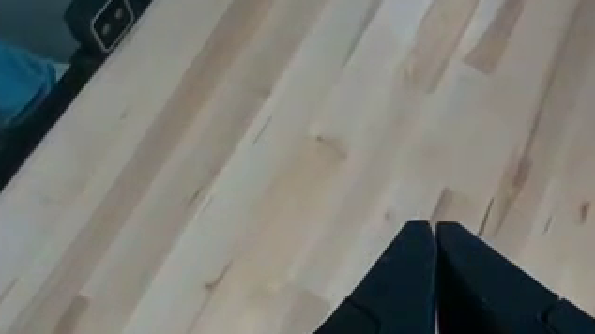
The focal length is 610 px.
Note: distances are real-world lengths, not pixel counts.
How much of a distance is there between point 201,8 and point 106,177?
0.181m

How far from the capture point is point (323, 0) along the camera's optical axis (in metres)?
0.598

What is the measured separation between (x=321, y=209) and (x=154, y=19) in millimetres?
234

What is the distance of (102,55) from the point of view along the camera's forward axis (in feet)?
1.825

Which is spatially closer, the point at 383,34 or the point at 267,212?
the point at 267,212

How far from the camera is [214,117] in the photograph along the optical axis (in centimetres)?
55.0

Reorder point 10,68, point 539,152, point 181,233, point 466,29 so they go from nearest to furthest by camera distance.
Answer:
1. point 181,233
2. point 539,152
3. point 466,29
4. point 10,68

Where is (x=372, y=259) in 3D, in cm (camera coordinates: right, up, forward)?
(6.4, -7.7, 51.0)

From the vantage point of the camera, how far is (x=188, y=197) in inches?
20.58

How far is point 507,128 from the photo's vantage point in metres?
0.558

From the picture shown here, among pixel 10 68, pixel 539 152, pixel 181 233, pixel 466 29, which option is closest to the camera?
pixel 181 233

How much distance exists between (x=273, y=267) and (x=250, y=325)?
1.90 inches

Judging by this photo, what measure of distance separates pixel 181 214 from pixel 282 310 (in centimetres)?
11.3

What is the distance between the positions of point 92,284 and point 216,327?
0.100 metres

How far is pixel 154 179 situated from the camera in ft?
1.730

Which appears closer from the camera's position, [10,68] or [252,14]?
[252,14]

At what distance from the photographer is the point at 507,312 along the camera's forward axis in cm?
7.0

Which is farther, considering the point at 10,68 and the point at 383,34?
the point at 10,68

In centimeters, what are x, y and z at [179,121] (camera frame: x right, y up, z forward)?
(-9.9, 4.0, 54.7)

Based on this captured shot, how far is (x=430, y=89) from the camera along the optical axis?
569 millimetres

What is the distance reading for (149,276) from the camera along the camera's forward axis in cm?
49.9

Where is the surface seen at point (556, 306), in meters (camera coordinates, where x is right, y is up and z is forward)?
(0.031, -0.017, 0.071)

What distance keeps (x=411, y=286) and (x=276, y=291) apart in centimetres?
42.9
